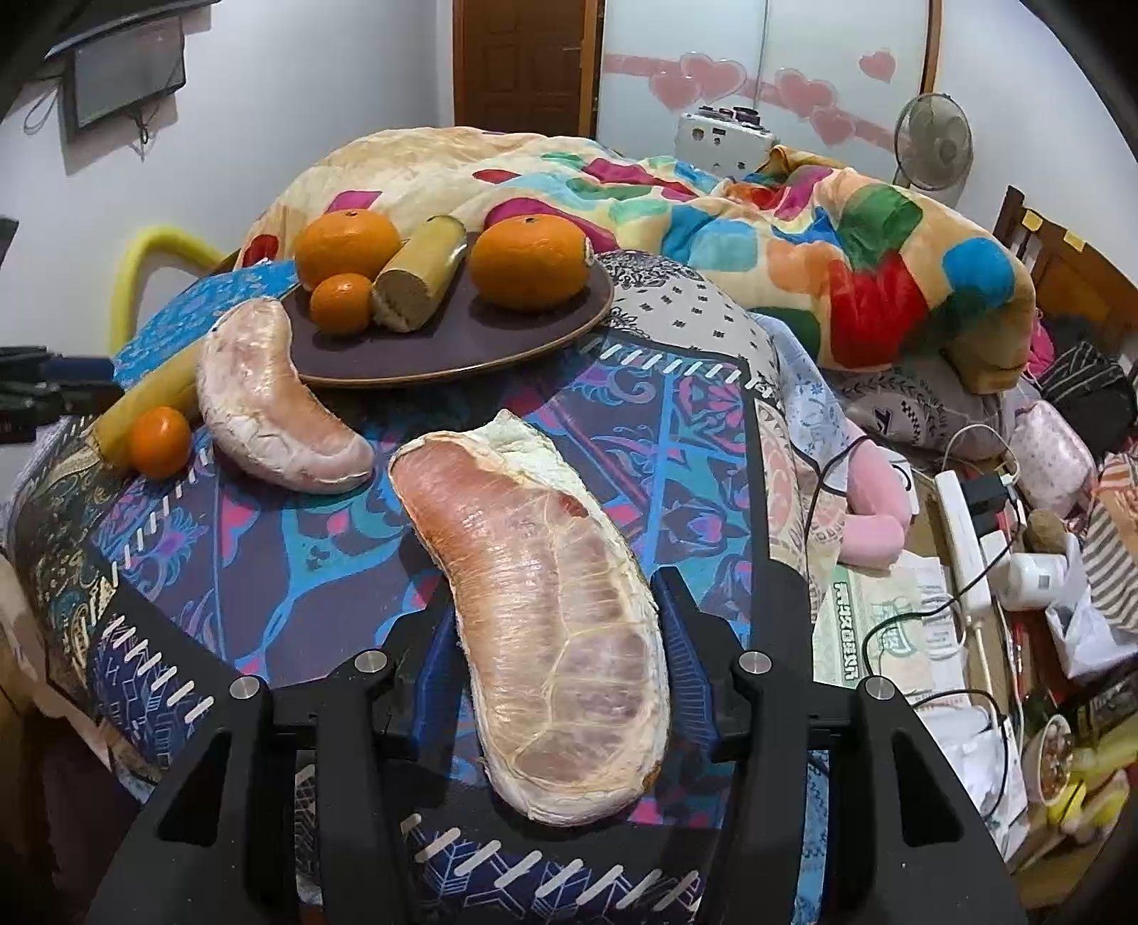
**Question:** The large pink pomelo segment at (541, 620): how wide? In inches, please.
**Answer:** Approx. 1.7in

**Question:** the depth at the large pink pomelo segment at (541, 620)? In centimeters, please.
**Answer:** Approx. 9.0cm

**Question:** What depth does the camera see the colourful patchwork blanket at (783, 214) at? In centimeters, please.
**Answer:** Approx. 60.5cm

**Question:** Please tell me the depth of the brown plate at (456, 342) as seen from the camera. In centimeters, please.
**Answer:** Approx. 20.1cm

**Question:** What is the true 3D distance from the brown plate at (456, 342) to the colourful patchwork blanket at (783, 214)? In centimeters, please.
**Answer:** Approx. 72.2cm

